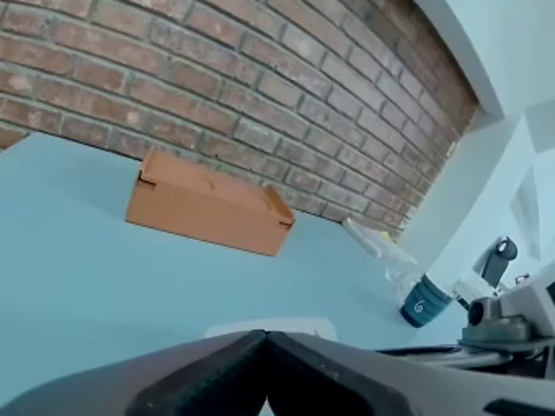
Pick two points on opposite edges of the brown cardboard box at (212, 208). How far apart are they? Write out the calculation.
True span: about 22.9 cm
Opposite edges: (135, 183), (286, 233)
Span in pixels = sqrt((286 - 135)^2 + (233 - 183)^2) = 159 px
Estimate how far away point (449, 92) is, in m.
0.663
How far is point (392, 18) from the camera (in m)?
0.488
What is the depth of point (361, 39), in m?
0.502
